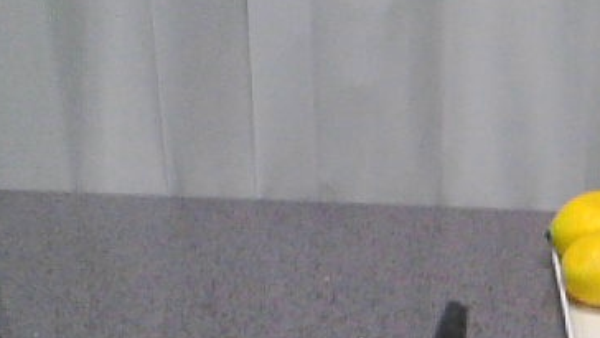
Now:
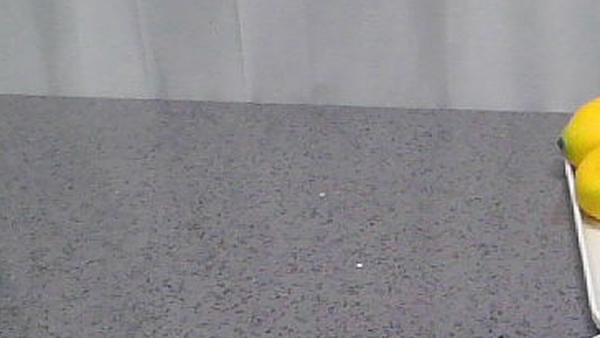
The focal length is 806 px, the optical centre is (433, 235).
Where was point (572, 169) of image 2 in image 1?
[559, 257]
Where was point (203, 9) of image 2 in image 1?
[221, 114]
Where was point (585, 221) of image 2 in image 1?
[571, 303]
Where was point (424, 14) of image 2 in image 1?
[423, 120]
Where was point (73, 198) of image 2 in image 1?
[94, 281]
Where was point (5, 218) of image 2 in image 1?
[31, 298]
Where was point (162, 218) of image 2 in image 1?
[177, 299]
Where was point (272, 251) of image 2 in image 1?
[280, 328]
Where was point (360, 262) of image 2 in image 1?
out of view
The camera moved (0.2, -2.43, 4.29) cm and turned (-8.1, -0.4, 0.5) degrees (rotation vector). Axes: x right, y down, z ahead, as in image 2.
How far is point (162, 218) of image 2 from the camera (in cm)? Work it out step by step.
In image 1: (177, 299)
Lens distortion: small
With the camera's turn undone = (177, 299) rotated by (8.1, 0.4, -0.5) degrees = (184, 187)
Parallax in y = 187 - 218 = -31 px
Pixels from centre = 187 - 235 = -48 px
Depth = (focal length * move down - pixels from centre * move ahead) / parallax = (806 * (-2.43) - (-48) * 4.29) / (-31) = (-1958.58 - (-205.92)) / (-31) = -1752.66 / (-31) = 56.5 cm
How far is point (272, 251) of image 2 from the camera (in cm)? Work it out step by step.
In image 1: (280, 328)
Lens distortion: small
With the camera's turn undone = (280, 328) rotated by (8.1, 0.4, -0.5) degrees = (287, 215)
Parallax in y = 215 - 251 = -36 px
Pixels from centre = 215 - 235 = -20 px
Depth = (focal length * move down - pixels from centre * move ahead) / parallax = (806 * (-2.43) - (-20) * 4.29) / (-36) = (-1958.58 - (-85.8)) / (-36) = -1872.78 / (-36) = 52.0 cm
